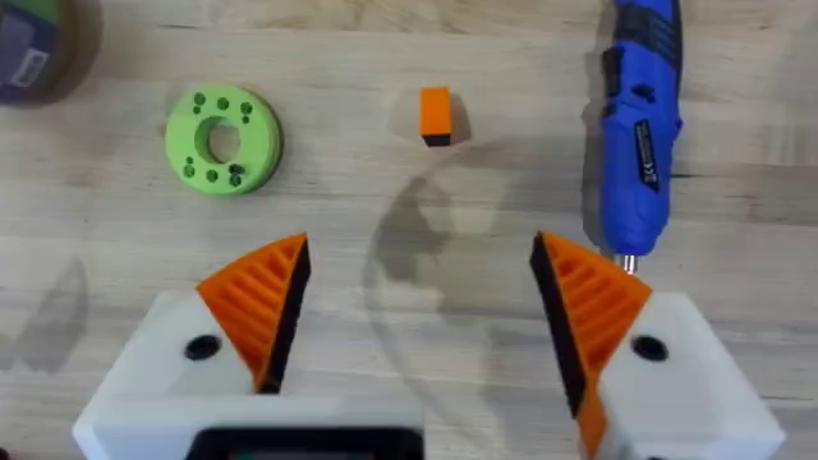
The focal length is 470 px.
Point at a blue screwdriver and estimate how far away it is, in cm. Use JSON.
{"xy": [643, 56], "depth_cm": 32.5}
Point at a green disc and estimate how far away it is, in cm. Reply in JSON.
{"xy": [214, 104], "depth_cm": 36.6}
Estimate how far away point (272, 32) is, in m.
0.380
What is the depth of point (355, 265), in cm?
39.0
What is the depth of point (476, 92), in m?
0.371
